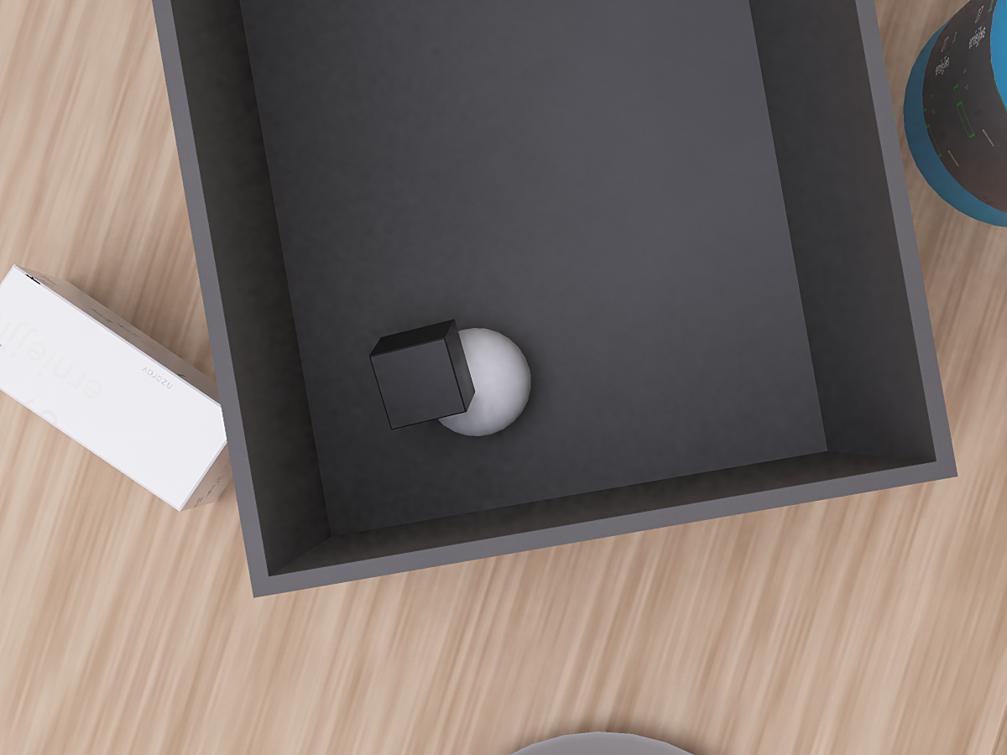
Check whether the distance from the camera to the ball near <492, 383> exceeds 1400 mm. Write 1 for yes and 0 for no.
0
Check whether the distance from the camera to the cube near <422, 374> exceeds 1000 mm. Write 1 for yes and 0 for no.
0
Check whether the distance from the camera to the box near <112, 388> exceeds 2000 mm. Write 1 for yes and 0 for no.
0
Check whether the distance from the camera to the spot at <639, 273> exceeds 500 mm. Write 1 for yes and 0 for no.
1
